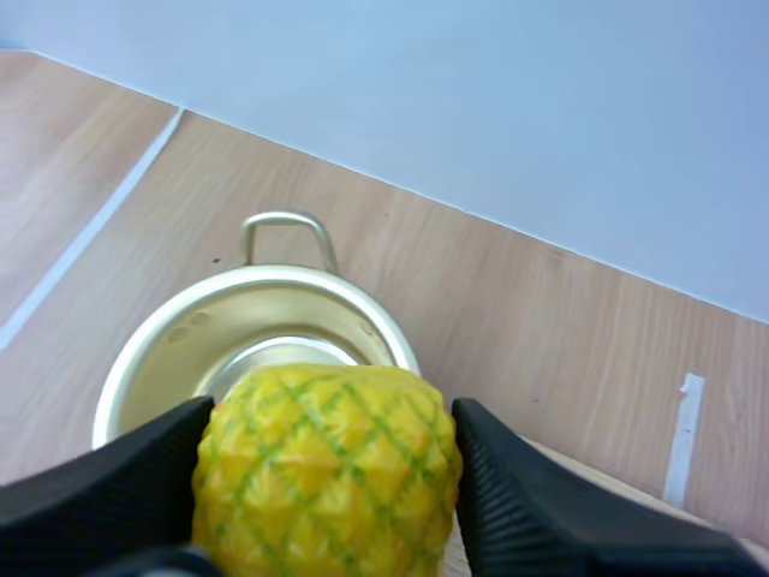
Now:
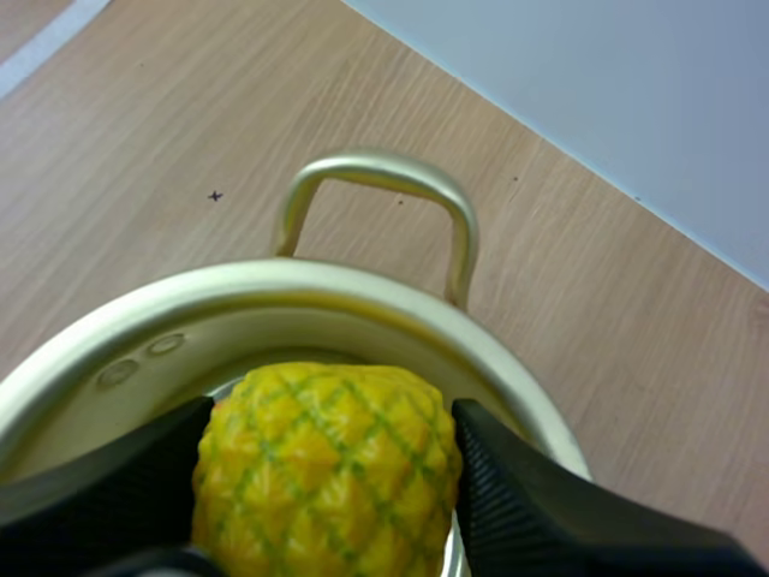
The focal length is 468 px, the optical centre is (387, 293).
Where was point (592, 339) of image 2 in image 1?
[448, 295]
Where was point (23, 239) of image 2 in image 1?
[115, 307]
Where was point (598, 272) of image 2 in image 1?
[447, 256]
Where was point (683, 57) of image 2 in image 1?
[484, 121]
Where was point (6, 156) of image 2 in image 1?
[101, 266]
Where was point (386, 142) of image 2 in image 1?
[308, 212]
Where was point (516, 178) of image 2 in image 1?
[388, 214]
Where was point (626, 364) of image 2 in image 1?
[472, 305]
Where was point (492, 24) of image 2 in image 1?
[362, 131]
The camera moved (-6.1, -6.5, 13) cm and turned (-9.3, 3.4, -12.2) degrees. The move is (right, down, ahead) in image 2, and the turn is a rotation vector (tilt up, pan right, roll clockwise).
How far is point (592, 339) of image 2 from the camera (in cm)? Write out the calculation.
Same point in image 1: (448, 295)
Lens distortion: small
Corrected for the turn = (448, 295) rotated by (9.3, -3.4, 12.2) degrees = (427, 229)
Disparity in x = 427 - 592 = -165 px
Pixels from centre = 427 - 387 = 40 px
Depth = (focal length * move right - pixels from centre * move ahead) / disparity = (468 * (-6.1) - 40 * 13) / (-165) = (-2854.8 - 520) / (-165) = -3374.8 / (-165) = 20.5 cm
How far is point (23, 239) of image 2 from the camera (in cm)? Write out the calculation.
Same point in image 1: (115, 307)
Lens distortion: small
Corrected for the turn = (115, 307) rotated by (9.3, -3.4, 12.2) degrees = (83, 166)
Disparity in y = 166 - 239 = -73 px
Pixels from centre = 166 - 293 = -127 px
Depth = (focal length * move down - pixels from centre * move ahead) / disparity = (468 * (-6.5) - (-127) * 13) / (-73) = (-3042 - (-1651)) / (-73) = -1391 / (-73) = 19.1 cm
